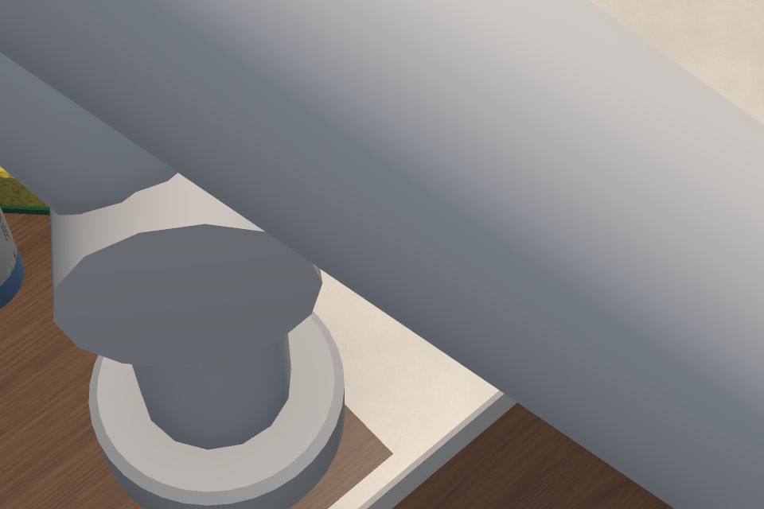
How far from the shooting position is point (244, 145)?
0.589 ft

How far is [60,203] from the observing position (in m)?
0.34

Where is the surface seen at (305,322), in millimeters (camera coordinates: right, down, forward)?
(-32, 29, 513)

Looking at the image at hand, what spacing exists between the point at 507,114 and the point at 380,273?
0.03 meters

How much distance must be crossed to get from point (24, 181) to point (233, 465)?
180 millimetres

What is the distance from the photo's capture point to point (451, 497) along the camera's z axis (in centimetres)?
115.7

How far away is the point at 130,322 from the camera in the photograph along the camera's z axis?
36.6cm

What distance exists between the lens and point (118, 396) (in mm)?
492

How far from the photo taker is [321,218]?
18.4cm

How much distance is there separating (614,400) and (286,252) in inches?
6.95

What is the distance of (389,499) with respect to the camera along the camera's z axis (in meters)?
0.52

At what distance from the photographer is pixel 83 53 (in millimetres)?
180

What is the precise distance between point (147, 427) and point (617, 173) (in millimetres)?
345

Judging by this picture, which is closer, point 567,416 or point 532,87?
point 532,87

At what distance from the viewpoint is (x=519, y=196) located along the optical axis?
17.4cm

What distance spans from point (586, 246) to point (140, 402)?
346 millimetres

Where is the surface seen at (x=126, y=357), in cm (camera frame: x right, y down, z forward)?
(-8.0, 3.2, 38.3)

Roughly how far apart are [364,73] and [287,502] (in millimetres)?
349

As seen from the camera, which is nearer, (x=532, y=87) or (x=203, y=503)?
(x=532, y=87)

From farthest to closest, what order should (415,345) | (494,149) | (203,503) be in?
(415,345)
(203,503)
(494,149)

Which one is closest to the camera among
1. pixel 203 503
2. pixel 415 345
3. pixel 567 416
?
pixel 567 416

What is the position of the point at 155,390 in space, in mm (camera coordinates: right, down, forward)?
(-84, 50, 450)
